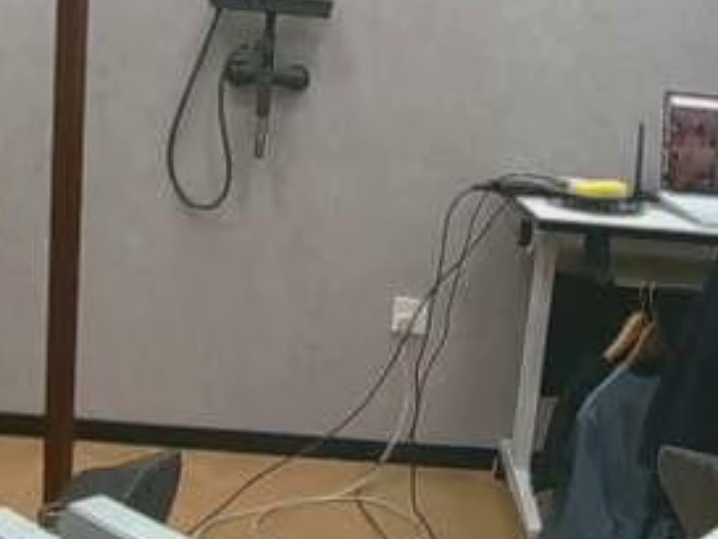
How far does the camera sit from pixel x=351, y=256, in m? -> Roughly 2.134 m from the viewpoint.
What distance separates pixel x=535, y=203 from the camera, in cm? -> It's 183.7 cm away.
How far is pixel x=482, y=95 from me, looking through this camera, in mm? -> About 2068 mm from the camera.
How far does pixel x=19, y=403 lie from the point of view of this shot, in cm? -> That's 217.1 cm.
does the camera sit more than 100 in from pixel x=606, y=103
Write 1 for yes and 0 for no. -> 0
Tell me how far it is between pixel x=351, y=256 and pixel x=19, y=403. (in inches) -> Roughly 33.6 in.
